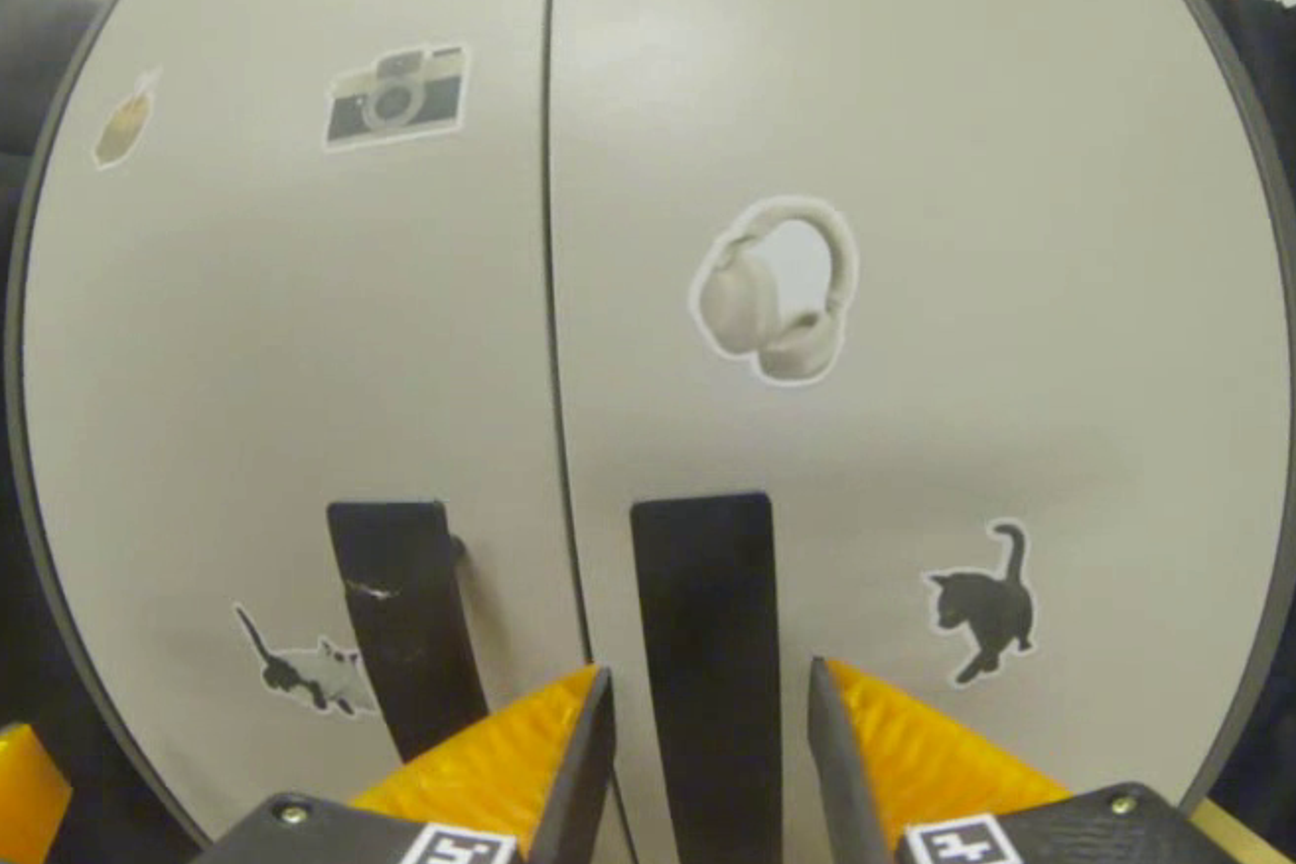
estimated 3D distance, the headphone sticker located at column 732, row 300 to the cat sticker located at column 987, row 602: 12.3 centimeters
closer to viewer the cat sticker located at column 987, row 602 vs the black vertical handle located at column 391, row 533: the black vertical handle
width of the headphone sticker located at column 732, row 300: 4.0 centimeters
